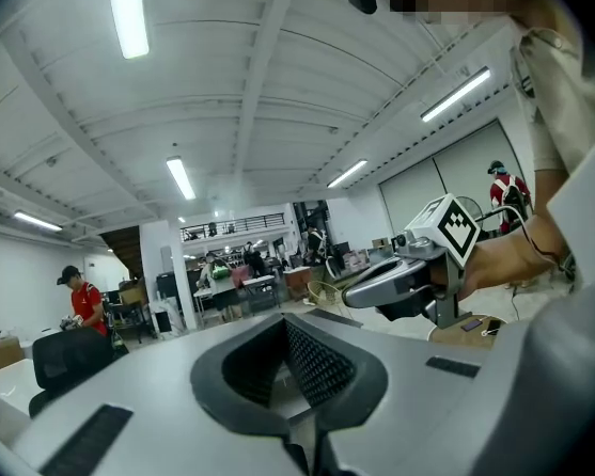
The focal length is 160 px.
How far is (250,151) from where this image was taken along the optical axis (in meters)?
2.253

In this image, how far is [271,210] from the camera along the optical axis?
5743 mm

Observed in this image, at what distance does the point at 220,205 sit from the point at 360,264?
446.1cm

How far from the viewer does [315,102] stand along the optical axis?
1617 millimetres

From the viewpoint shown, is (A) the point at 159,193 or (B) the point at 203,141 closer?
(B) the point at 203,141

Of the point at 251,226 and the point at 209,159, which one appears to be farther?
the point at 251,226

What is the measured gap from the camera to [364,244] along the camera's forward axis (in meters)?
5.149

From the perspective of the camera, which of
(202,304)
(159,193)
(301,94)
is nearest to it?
(301,94)

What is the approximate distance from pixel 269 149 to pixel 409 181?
141.14 inches

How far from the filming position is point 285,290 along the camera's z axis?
4.382m

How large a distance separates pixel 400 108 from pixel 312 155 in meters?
1.648

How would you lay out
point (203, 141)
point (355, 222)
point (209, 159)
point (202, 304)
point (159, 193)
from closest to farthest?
1. point (203, 141)
2. point (209, 159)
3. point (159, 193)
4. point (202, 304)
5. point (355, 222)

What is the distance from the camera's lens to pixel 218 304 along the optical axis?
2860 mm

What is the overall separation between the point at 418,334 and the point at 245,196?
4.266m

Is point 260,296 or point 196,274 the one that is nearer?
point 196,274

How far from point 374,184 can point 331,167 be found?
1.810m

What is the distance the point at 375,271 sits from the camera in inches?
9.45

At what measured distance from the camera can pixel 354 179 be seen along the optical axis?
4.652m

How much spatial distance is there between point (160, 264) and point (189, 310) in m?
1.862

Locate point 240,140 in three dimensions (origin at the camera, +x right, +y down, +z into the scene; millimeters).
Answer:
(-703, -1255, 1780)

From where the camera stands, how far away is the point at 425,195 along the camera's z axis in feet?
11.154

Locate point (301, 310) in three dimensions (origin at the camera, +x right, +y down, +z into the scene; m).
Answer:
(0.108, 1.550, 3.313)

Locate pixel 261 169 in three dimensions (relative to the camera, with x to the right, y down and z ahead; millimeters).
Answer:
(-677, -1318, 2863)
